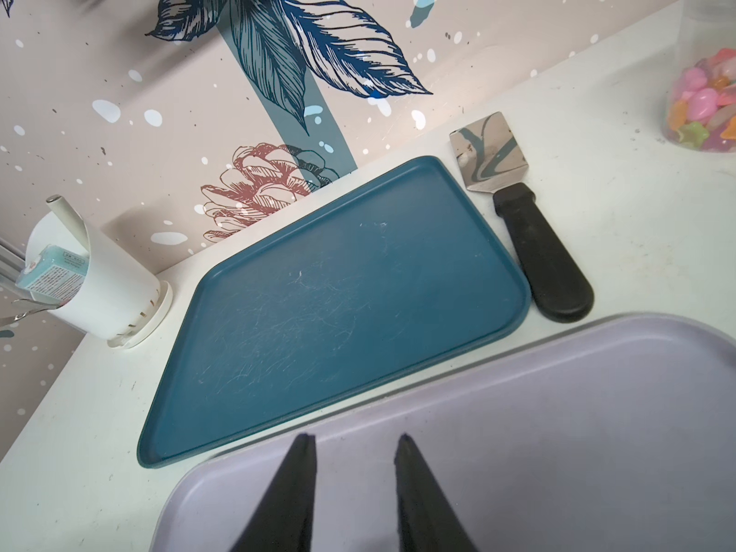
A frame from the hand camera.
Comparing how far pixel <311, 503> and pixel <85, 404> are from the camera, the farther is pixel <85, 404>.
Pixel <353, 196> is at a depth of 42.3 centimeters.
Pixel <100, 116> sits 42.5 centimeters from the camera.
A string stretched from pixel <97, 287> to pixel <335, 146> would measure 37.8 centimeters.
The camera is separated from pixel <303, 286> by 35.1 centimeters.
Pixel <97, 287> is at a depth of 38.6 centimeters.
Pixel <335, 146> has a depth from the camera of 48.4 centimeters.
